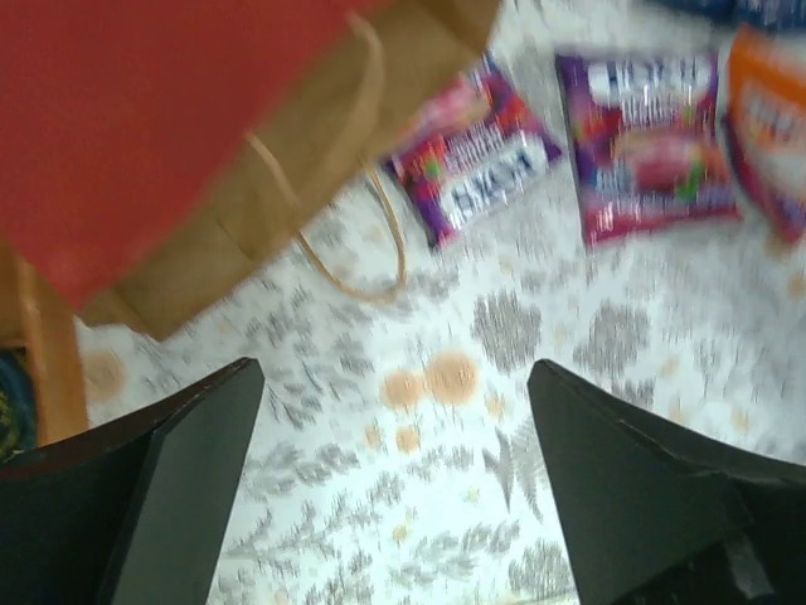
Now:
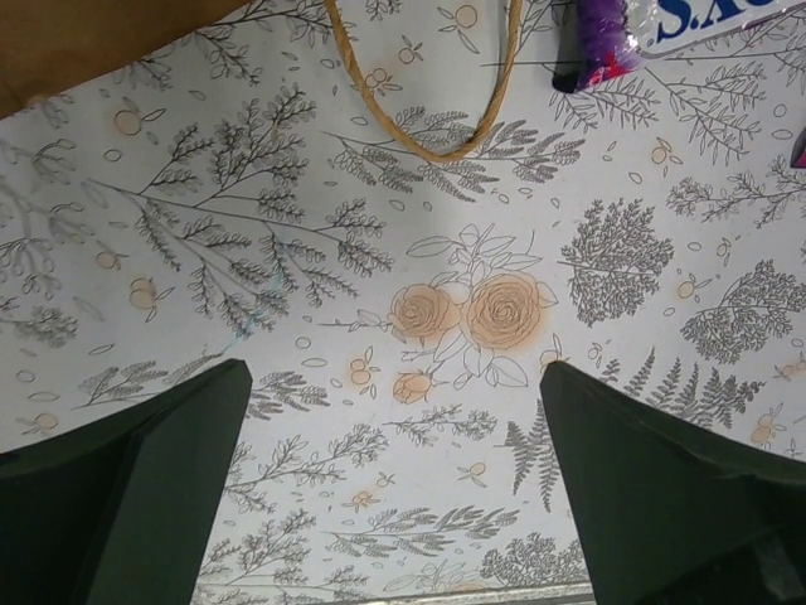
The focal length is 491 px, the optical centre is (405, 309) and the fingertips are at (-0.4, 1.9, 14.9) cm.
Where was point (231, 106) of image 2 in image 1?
[271, 304]
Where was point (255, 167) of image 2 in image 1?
[288, 331]
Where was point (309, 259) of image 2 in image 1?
[326, 373]
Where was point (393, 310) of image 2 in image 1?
[382, 392]
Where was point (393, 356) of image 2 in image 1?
[390, 420]
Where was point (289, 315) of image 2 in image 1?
[322, 409]
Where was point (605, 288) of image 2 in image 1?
[507, 347]
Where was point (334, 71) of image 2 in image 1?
[317, 274]
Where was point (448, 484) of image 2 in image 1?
[456, 509]
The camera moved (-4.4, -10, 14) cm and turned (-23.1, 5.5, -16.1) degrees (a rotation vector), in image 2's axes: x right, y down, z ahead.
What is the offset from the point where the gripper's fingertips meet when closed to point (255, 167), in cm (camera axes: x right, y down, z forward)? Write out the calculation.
In image 1: (288, 331)
Lens distortion: small
Corrected for the turn = (288, 331) rotated by (23.1, -5.5, 16.1) degrees = (253, 79)
Parallax in y = 79 - 167 = -88 px
Pixels from centre = 79 - 309 = -230 px
Depth = (focal length * move down - pixels from centre * move ahead) / parallax = (491 * (-10) - (-230) * 14) / (-88) = (-4910 - (-3220)) / (-88) = -1690 / (-88) = 19.2 cm
Right of the camera = (x - centre x) * depth / focal length = (255 - 405) * 19.2 / 491 = -5.9 cm
Down from the camera = (y - centre y) * depth / focal length = (167 - 309) * 19.2 / 491 = -5.6 cm
Offset = (right, down, depth) - fingertips = (-5.9, -5.6, 19.2) - (-0.4, 1.9, 14.9) = (-5.5, -7.5, 4.3) cm
Between the fingers? no
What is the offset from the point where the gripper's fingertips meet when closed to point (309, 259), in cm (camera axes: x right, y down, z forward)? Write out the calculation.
In image 1: (326, 373)
Lens distortion: small
Corrected for the turn = (326, 373) rotated by (23.1, -5.5, 16.1) degrees = (286, 139)
Parallax in y = 139 - 259 = -120 px
Pixels from centre = 139 - 309 = -170 px
Depth = (focal length * move down - pixels from centre * move ahead) / parallax = (491 * (-10) - (-170) * 14) / (-120) = (-4910 - (-2380)) / (-120) = -2530 / (-120) = 21.1 cm
Right of the camera = (x - centre x) * depth / focal length = (309 - 405) * 21.1 / 491 = -4.1 cm
Down from the camera = (y - centre y) * depth / focal length = (259 - 309) * 21.1 / 491 = -2.1 cm
Offset = (right, down, depth) - fingertips = (-4.1, -2.1, 21.1) - (-0.4, 1.9, 14.9) = (-3.7, -4.0, 6.2) cm
Between the fingers? no
